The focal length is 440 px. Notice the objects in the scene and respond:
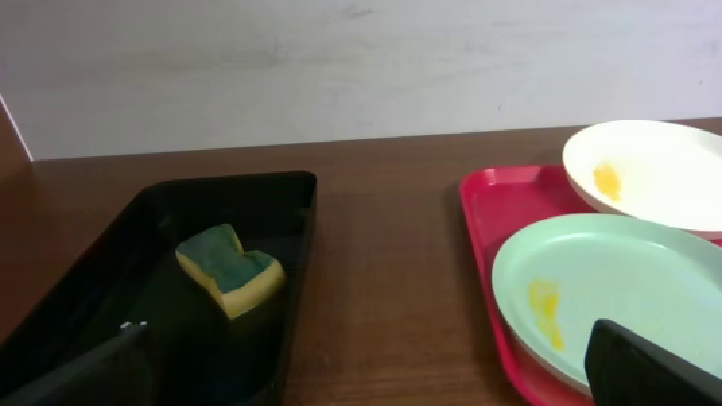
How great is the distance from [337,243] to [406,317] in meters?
0.115

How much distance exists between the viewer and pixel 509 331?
311 mm

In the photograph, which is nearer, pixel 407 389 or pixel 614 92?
pixel 407 389

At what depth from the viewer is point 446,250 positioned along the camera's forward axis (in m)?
0.396

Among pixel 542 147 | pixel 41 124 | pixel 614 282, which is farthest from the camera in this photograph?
pixel 41 124

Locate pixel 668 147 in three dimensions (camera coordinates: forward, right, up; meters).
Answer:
(0.471, 0.344, 0.062)

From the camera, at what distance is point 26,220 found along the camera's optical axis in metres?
0.527

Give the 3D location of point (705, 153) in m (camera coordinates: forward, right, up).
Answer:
(0.450, 0.369, 0.053)

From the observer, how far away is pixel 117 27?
1.874 ft

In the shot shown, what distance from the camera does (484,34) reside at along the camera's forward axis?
547 millimetres

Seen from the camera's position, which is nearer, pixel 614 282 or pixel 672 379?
pixel 672 379

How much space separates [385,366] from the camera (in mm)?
299

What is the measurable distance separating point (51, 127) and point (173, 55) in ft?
0.760

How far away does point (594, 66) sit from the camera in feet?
1.835

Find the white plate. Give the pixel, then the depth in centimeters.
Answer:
(678, 174), 44.1 centimeters

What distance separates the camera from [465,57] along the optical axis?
1.850 ft

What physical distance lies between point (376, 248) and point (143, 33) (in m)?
0.431

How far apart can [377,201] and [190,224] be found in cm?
20.3
